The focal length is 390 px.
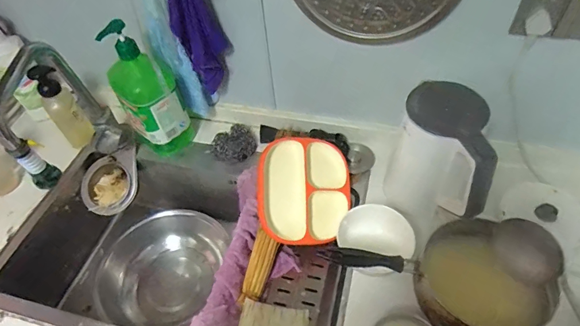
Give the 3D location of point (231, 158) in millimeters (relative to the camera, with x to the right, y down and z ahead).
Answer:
(-121, -10, 804)

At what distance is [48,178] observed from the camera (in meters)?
0.648

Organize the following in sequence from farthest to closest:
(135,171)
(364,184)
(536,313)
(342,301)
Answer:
(135,171)
(364,184)
(342,301)
(536,313)

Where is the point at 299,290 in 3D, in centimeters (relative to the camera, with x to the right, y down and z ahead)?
(1.7, 23.1, 69.8)

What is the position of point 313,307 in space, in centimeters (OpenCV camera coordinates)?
(4.1, 25.6, 68.2)

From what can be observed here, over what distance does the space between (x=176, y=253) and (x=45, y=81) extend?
45.4cm

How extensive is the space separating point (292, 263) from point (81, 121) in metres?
0.558

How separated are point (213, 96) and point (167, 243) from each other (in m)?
0.348

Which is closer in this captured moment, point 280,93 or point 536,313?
point 536,313

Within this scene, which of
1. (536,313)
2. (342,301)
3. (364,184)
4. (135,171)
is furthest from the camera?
(135,171)

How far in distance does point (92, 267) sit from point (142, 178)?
0.853 feet

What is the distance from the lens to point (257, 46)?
0.743 meters

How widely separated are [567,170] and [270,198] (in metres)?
0.592

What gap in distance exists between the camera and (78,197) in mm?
841

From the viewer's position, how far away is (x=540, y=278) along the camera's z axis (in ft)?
1.639

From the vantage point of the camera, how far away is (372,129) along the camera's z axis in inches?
31.31

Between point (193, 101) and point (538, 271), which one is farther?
point (193, 101)

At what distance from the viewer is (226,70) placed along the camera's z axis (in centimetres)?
79.7

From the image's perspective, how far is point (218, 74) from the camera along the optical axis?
2.623 ft

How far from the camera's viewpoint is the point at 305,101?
832mm

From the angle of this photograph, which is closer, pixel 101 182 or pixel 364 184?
pixel 364 184

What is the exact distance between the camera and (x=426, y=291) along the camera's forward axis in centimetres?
56.5

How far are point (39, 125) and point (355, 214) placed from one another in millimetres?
803
